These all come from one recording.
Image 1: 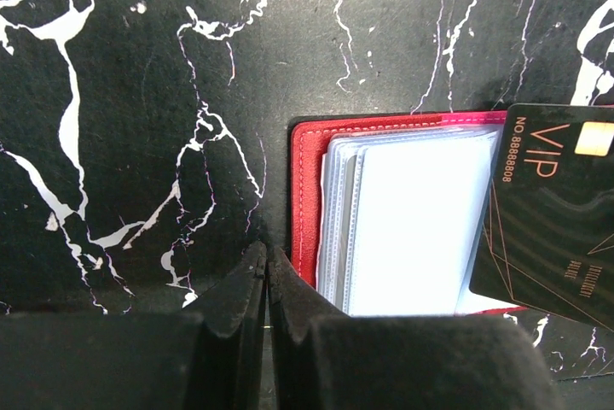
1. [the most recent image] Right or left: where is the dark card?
right
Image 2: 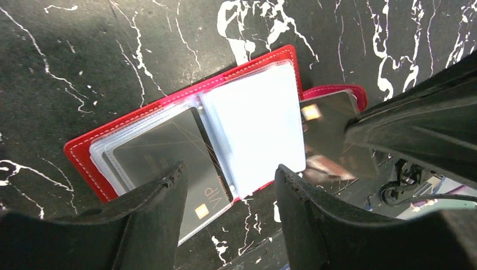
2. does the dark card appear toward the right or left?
right
